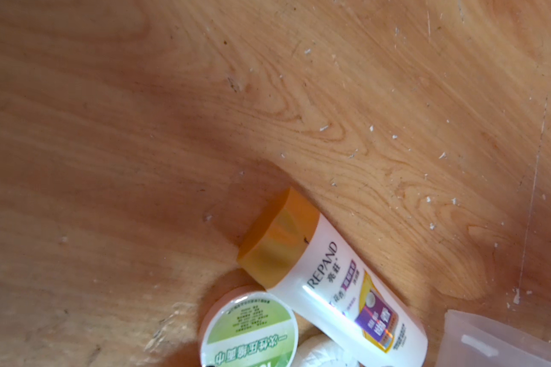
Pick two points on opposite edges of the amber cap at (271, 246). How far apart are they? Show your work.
Physical size: about 3.9 cm
Edge pixels: (249, 274), (308, 201)
Apparent size = sqrt((308 - 249)^2 + (274 - 201)^2) = 94 px
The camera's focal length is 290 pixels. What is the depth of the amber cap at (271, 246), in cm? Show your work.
Depth = focal length * physical size / apparent size = 290 * 3.9 / 94 = 12.0 cm
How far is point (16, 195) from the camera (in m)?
0.098
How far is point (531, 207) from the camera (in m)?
0.257
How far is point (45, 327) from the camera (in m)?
0.103
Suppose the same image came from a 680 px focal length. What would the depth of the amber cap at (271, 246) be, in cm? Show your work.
Depth = focal length * physical size / apparent size = 680 * 3.9 / 94 = 28.2 cm
